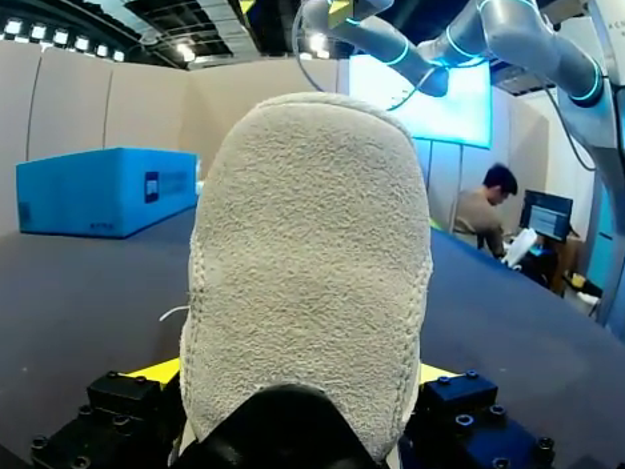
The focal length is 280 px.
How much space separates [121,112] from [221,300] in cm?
270.8

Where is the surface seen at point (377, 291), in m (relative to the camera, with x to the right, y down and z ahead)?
(0.015, 0.013, 0.061)

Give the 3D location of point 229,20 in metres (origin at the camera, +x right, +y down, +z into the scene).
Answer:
(-1.218, -3.429, 3.378)

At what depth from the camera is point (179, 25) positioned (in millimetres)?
3508

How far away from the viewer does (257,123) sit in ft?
0.220

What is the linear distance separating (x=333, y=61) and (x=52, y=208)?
2.395 m

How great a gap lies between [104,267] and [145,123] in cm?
250.9

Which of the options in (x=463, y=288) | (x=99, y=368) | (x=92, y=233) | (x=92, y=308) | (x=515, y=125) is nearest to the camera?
(x=99, y=368)

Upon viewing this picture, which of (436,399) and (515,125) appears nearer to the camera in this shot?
(436,399)

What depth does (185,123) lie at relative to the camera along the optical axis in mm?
2422

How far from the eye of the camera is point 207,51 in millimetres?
4193

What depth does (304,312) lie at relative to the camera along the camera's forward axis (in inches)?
2.30

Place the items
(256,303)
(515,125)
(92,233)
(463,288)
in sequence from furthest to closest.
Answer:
(515,125) → (92,233) → (463,288) → (256,303)

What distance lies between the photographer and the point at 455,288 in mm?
296

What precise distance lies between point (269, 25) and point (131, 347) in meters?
4.735

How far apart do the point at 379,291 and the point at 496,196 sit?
195.7 centimetres

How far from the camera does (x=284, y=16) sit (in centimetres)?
324.8

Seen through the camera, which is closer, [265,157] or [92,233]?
[265,157]

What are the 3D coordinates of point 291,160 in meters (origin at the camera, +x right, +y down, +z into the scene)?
(-0.005, -0.017, 0.064)

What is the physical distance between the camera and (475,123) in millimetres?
1513

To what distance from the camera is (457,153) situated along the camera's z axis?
1.924m

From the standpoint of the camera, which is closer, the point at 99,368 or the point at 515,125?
the point at 99,368

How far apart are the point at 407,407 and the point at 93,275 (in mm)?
304
